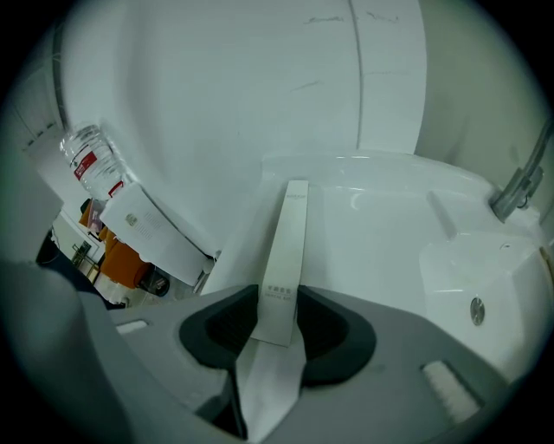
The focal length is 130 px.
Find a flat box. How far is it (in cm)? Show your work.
Position in the image: (288, 242)
Edge pixels: (268, 258), (302, 264)
Size in pixels = √((302 - 268)² + (264 - 258)²) = 35 px
Real size ≈ 3.2 cm
Distance from the camera = focal length × real size / size in pixels = 130 × 3.2 / 35 = 11.9 cm
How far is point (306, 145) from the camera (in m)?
0.178
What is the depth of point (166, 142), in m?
0.251
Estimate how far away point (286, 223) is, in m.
0.140
